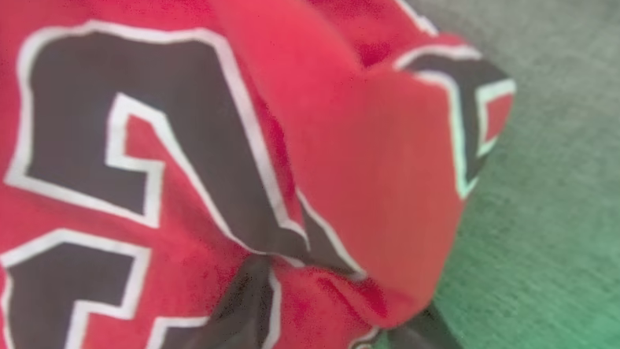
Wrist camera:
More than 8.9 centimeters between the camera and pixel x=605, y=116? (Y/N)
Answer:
N
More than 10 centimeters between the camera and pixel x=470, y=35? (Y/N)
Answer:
N
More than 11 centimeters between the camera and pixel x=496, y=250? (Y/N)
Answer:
N
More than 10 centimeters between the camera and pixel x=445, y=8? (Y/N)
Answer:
N
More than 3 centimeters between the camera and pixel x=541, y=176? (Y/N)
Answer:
Y
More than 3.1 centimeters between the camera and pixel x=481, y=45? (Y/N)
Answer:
Y
